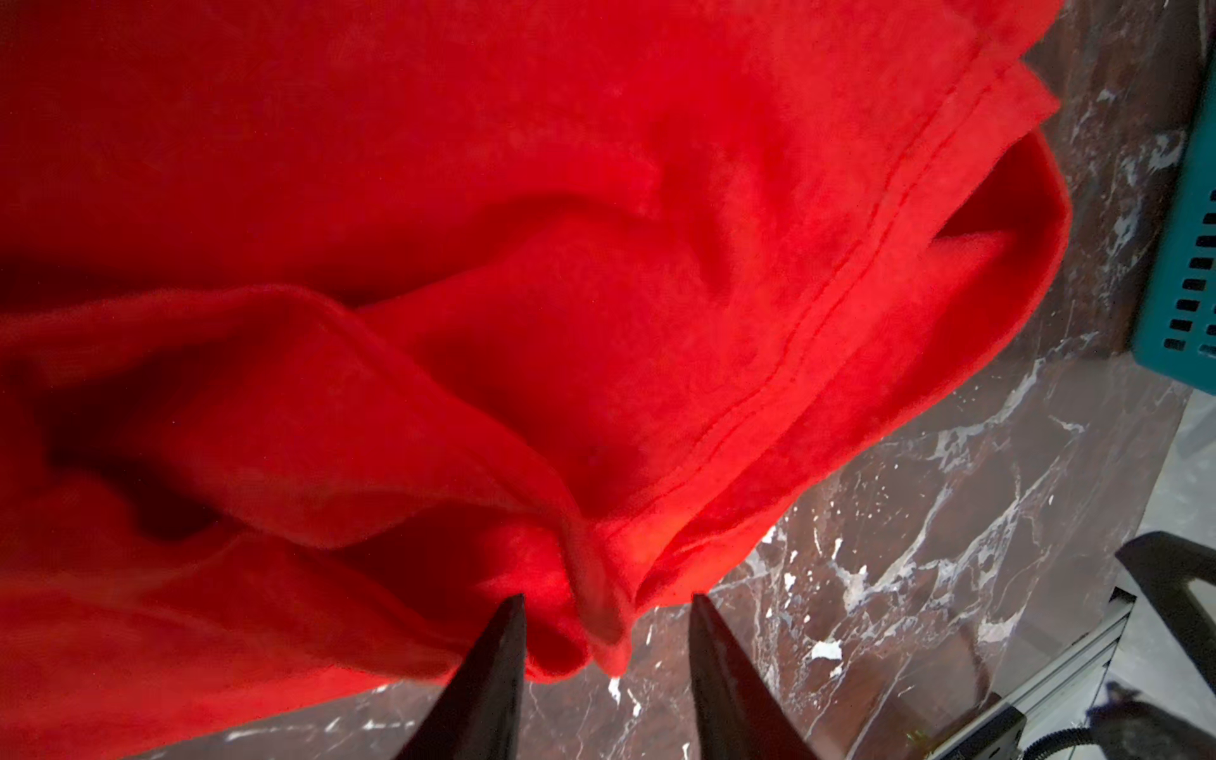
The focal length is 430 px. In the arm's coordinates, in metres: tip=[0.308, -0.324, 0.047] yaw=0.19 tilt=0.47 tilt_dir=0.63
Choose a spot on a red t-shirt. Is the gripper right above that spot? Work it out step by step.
Red t-shirt: pixel (593, 296)
Going straight down, the gripper lands at: (602, 624)
Error right in the picture: about 0.000 m
Error up in the picture: about 0.066 m
Picture right, in the arm's axes = (cos(yaw), sin(yaw)) = (cos(0.19), sin(0.19)) = (0.982, 0.189)
Picture up, in the arm's axes = (-sin(yaw), cos(yaw)) = (-0.189, 0.982)
Move = error right * picture right + error up * picture up = 0.000 * (0.982, 0.189) + 0.066 * (-0.189, 0.982) = (-0.012, 0.065) m
New position = tip + move = (0.308, -0.324) + (-0.012, 0.065) = (0.296, -0.259) m
Length of the move = sqrt((-0.012)^2 + 0.065^2) = 0.066 m
Lined up (within 0.02 m)? 0.066 >= 0.02, so no
